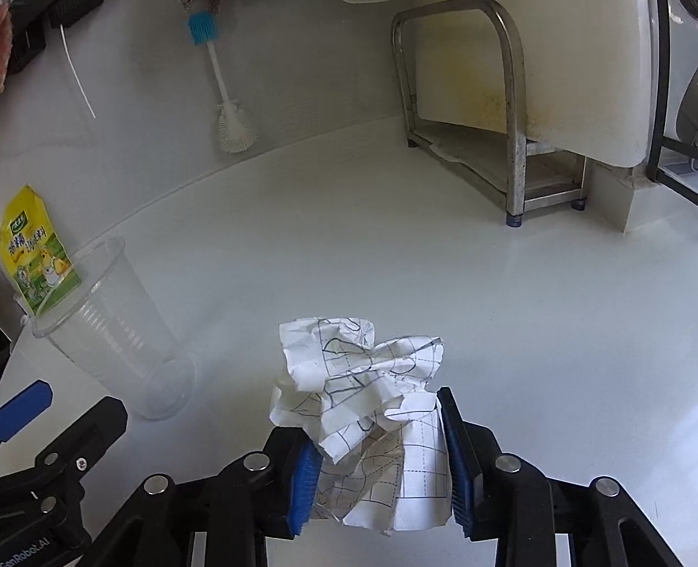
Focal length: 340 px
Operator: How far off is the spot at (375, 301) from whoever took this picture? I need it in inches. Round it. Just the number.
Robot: 8
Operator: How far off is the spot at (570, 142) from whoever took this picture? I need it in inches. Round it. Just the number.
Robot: 6
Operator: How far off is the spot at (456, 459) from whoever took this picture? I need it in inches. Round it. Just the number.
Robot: 3
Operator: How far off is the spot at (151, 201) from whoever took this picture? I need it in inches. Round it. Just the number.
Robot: 15
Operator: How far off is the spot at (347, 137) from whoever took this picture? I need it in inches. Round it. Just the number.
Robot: 15
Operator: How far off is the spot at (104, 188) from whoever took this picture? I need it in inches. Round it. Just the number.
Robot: 13
